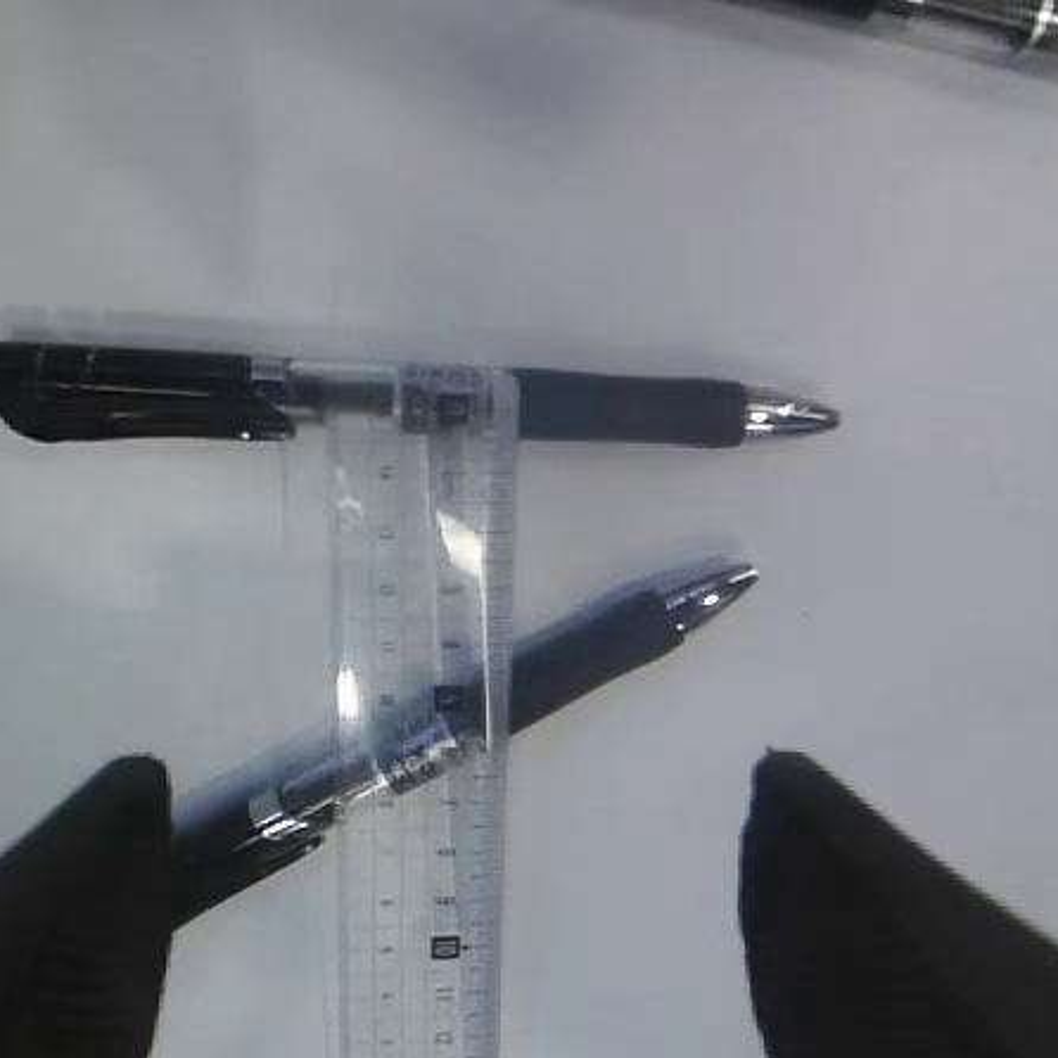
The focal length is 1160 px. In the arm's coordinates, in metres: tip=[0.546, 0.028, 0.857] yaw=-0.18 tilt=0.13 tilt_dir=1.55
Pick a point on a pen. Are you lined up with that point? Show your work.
Pen: pixel (60, 392)
Spot straight below the gripper: (462, 595)
Offset right in the picture: about -0.065 m
Offset up in the picture: about 0.036 m
Picture right, in the arm's axes = (cos(yaw), sin(yaw)) = (cos(-0.18), sin(-0.18)) = (0.984, -0.179)
Picture up, in the arm's axes = (-sin(yaw), cos(yaw)) = (0.179, 0.984)
Move = offset right * picture right + offset up * picture up = -0.065 * (0.984, -0.179) + 0.036 * (0.179, 0.984) = (-0.058, 0.047) m
New position = tip + move = (0.546, 0.028) + (-0.058, 0.047) = (0.488, 0.075) m
Length of the move = sqrt((-0.058)^2 + 0.047^2) = 0.075 m
Lined up (within 0.02 m)? 0.075 >= 0.02, so no
